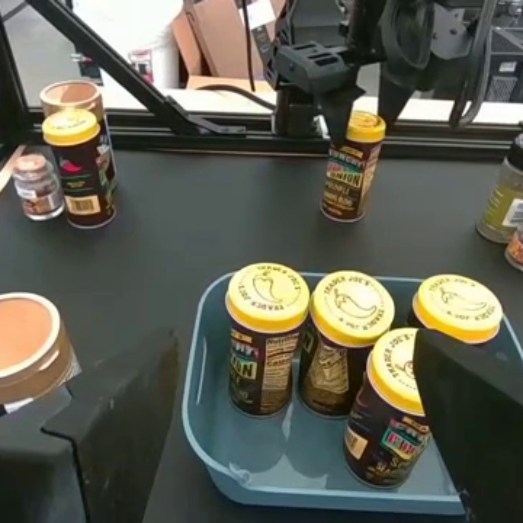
the lid at column 352, row 310 real width ... 5 centimetres
the yellow-lidded spice jar at column 269, row 289 est. width ... 4 centimetres
